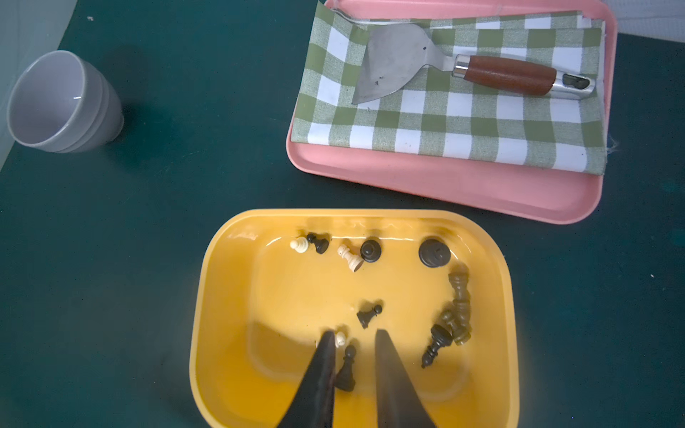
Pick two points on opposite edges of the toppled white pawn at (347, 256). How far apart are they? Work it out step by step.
Real span ≈ 2.7 cm
Opposite edges: (338, 249), (360, 267)
Apparent span = √((360 − 338)² + (267 − 249)²) = 28 px
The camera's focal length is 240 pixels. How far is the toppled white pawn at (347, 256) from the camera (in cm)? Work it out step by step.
Distance from the camera = focal length × real span ÷ apparent span = 240 × 2.7 ÷ 28 = 23.1 cm
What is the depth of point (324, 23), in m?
0.26
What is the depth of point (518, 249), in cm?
23.0
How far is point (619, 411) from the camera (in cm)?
19.7
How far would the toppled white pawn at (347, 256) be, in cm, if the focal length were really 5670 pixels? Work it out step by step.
Distance from the camera = focal length × real span ÷ apparent span = 5670 × 2.7 ÷ 28 = 546.8 cm
